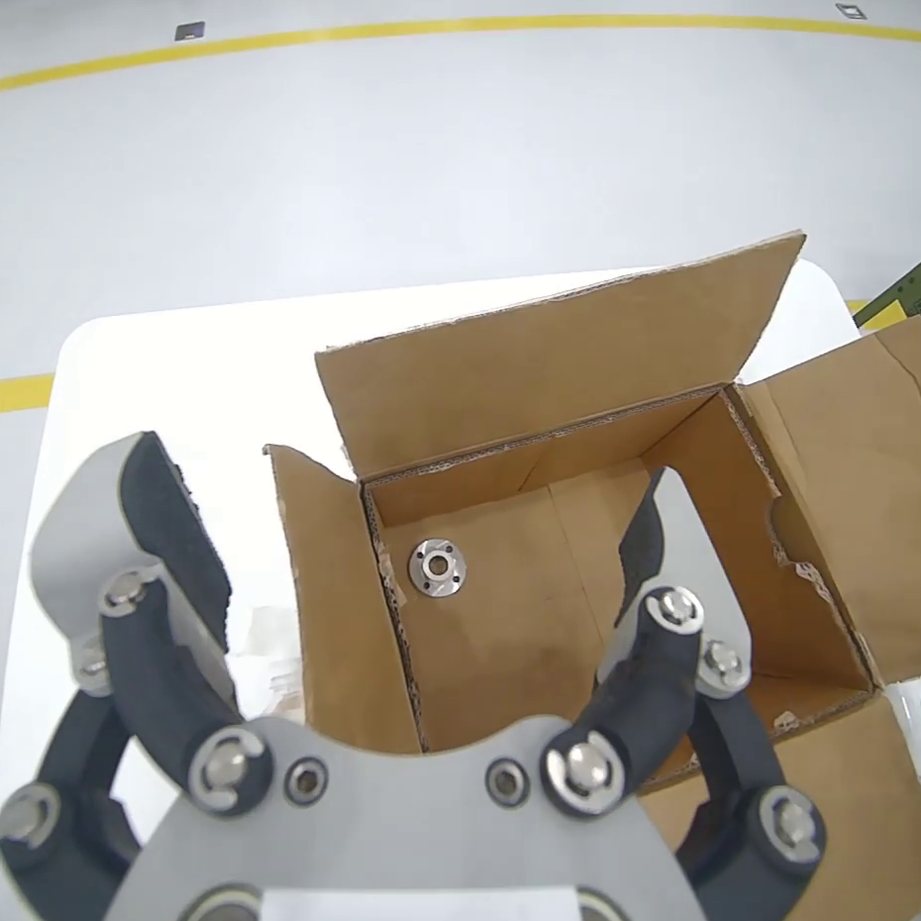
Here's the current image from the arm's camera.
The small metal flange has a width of 5.7 cm.
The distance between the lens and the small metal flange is 47.4 cm.
